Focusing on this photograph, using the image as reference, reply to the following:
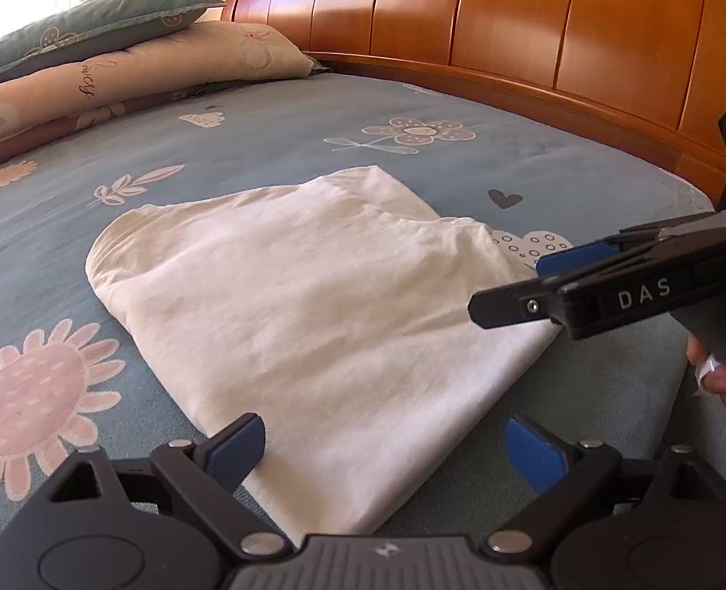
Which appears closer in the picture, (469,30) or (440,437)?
(440,437)

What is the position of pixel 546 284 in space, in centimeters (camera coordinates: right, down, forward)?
(7.5, -0.5, 16.2)

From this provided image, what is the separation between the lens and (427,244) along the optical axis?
277mm

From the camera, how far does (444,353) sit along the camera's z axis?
0.208 m

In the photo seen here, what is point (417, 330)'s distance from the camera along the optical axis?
21.9 cm

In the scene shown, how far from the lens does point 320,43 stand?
1097mm

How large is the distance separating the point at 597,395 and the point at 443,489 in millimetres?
112

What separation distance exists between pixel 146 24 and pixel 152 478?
1.049 m

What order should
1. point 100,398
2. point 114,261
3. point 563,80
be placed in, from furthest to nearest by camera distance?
point 563,80
point 114,261
point 100,398

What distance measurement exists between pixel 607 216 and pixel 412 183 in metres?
0.211

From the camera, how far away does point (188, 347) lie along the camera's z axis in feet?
0.632

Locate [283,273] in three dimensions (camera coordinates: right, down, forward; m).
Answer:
(-0.046, -0.013, 0.241)

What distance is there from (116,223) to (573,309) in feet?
0.999

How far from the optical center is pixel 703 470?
0.204 ft

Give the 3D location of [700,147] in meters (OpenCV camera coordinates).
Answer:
(0.571, -0.267, 0.516)

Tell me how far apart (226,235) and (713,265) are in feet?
0.894

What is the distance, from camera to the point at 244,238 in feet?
0.885

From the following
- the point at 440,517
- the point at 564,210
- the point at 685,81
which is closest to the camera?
the point at 440,517

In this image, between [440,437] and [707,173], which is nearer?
[440,437]

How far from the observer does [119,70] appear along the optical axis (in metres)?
0.694

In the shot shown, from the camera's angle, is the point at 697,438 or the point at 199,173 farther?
the point at 199,173

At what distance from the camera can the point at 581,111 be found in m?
0.667

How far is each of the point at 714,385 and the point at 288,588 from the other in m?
0.221
